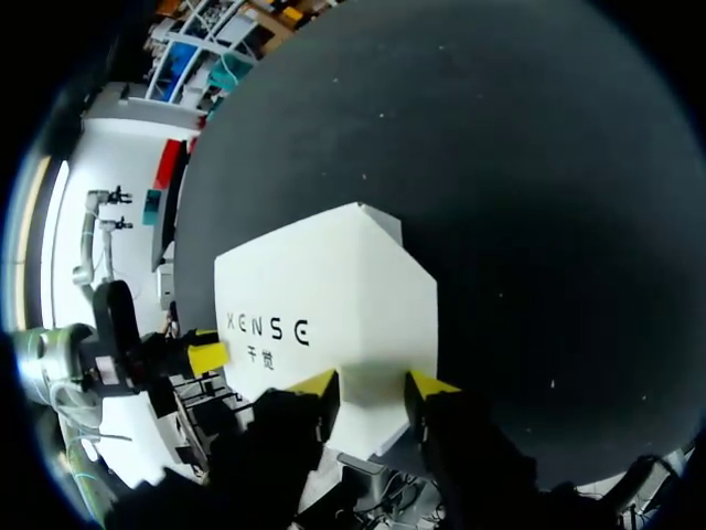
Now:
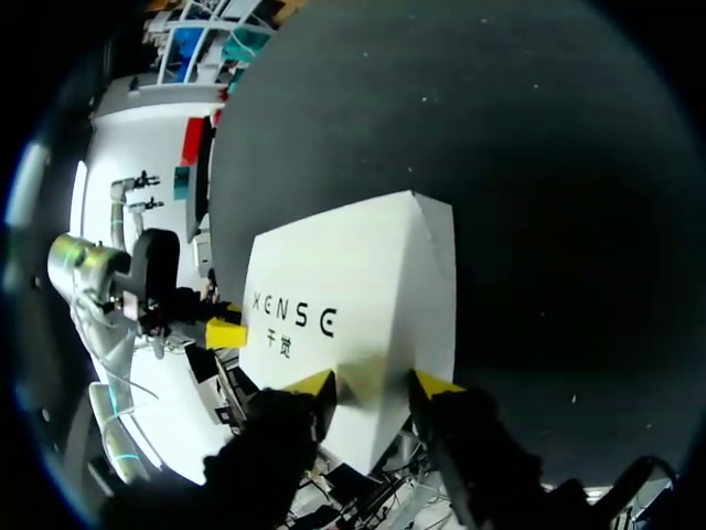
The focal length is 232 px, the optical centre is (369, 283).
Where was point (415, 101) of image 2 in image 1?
[374, 123]
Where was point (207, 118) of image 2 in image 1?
[184, 143]
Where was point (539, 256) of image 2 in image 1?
[492, 251]
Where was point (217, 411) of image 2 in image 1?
[178, 450]
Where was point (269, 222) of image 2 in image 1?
[231, 245]
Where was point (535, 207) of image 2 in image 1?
[483, 206]
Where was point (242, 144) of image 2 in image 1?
[213, 168]
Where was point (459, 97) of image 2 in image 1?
[414, 118]
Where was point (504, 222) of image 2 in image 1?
[454, 223]
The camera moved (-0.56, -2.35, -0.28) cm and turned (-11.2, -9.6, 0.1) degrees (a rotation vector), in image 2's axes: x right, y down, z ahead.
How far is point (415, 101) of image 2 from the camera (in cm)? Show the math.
Same point in image 1: (374, 123)
Lens distortion: too large to triangulate
Depth ≈ 12.2 cm
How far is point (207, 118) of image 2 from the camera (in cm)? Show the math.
Same point in image 1: (184, 143)
Lens distortion: too large to triangulate
Depth ≈ 86.6 cm
